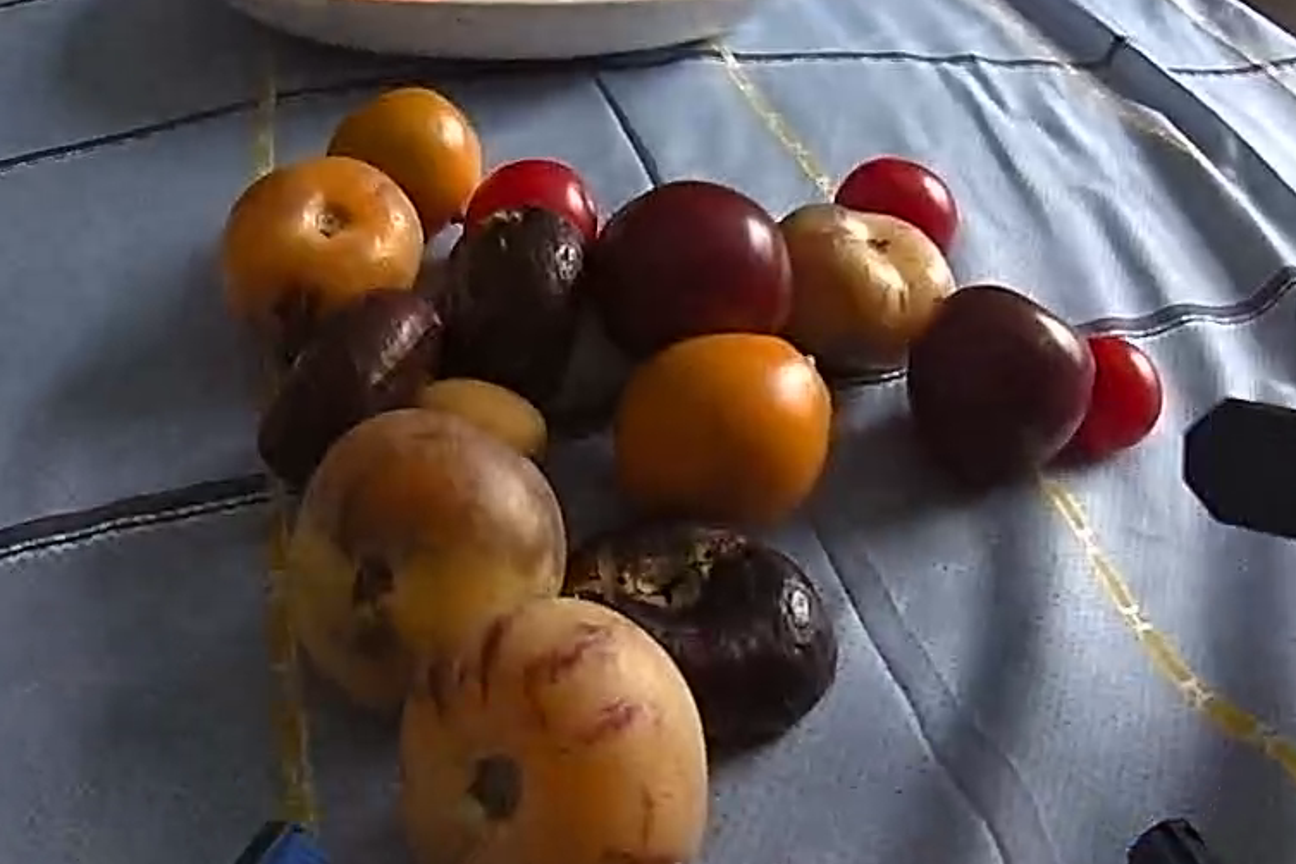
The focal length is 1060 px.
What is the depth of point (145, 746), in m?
0.155
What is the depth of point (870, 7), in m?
0.404
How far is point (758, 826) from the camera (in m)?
0.158
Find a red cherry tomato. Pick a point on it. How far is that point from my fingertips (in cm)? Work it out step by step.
Where the fingertips would meet: at (723, 827), depth ≈ 13.1 cm
Red cherry tomato: at (888, 190), depth ≈ 25.3 cm
Forward = object depth - fingertip depth = 25.3 - 13.1 = 12.2 cm
Right of the fingertips ≈ 4.1 cm
Down from the fingertips ≈ -12.5 cm
Total distance = √(forward² + right² + down²) = √(12.2² + 4.1² + (-12.5)²) = 17.9 cm
